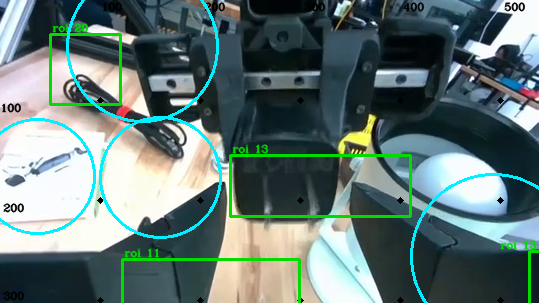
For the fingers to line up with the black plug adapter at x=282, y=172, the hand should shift 0.6 centimetres left.
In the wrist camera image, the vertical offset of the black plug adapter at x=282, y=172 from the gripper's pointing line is 1.7 centimetres up.
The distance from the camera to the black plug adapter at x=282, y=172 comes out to 9.0 centimetres.
